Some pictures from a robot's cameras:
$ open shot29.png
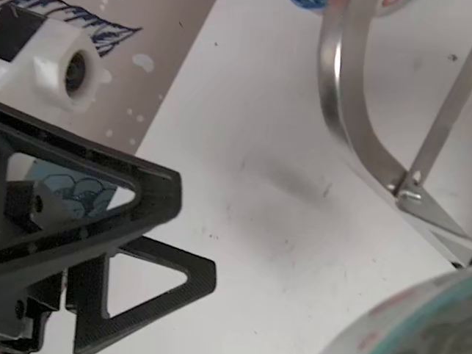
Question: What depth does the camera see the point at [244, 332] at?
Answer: roughly 34.2 centimeters

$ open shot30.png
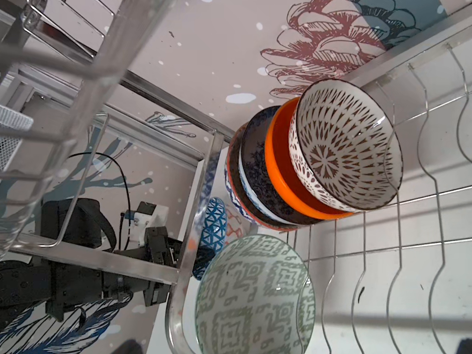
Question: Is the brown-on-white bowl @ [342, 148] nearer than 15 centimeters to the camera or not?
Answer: no

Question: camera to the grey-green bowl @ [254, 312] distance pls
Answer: roughly 32.1 centimeters

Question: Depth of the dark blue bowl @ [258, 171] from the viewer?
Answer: roughly 28.4 centimeters

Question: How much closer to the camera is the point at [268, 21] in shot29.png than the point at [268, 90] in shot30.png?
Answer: 9.5 centimeters

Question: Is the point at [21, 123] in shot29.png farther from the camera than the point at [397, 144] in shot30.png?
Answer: no

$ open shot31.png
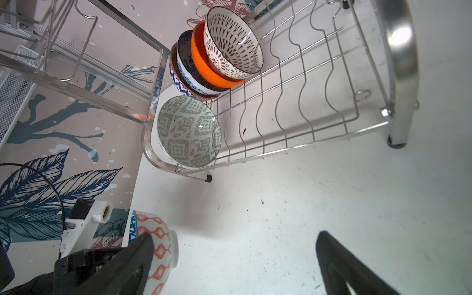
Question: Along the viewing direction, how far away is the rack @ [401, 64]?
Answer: roughly 9.9 centimeters

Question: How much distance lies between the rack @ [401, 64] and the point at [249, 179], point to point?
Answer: roughly 23.8 centimeters

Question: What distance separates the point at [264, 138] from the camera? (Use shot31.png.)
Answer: roughly 30.3 centimeters

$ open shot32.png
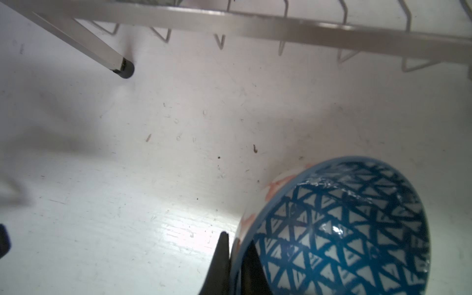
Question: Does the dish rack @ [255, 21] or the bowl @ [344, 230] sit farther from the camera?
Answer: the bowl

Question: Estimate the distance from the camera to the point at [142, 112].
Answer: roughly 15.1 centimeters

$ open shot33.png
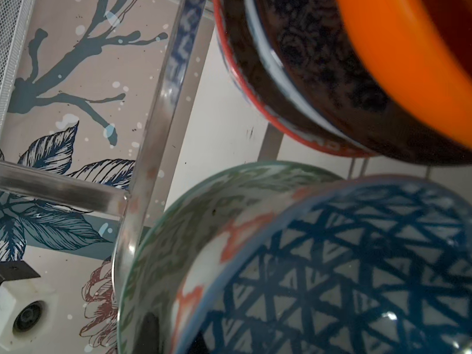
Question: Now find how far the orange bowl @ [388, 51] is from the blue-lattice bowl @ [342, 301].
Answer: roughly 10.0 centimeters

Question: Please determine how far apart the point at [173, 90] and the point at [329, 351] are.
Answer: roughly 13.3 centimeters

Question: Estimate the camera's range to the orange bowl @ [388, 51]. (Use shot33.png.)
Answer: roughly 6.9 centimeters

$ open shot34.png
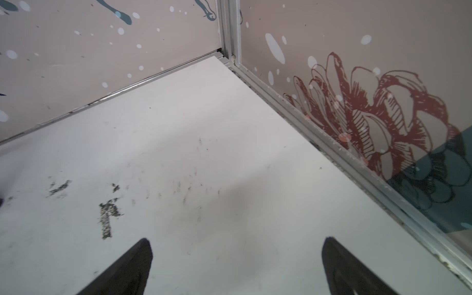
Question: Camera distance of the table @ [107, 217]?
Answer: roughly 22.0 centimeters

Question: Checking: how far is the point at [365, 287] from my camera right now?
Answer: roughly 6.3 centimeters

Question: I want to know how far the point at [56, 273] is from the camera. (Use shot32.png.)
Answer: roughly 15.5 centimeters

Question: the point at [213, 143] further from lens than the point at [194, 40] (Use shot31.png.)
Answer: yes

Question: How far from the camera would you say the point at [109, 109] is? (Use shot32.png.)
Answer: roughly 15.3 centimeters

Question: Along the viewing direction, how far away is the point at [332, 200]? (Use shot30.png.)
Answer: roughly 22.8 centimeters

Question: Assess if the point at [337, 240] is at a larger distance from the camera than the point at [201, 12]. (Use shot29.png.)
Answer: no

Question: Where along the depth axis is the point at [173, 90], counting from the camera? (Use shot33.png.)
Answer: roughly 15.5 centimeters

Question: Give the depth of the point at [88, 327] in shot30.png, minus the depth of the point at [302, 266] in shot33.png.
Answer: 54.4 centimeters

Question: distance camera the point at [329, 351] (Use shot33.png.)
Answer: roughly 13.8 centimeters

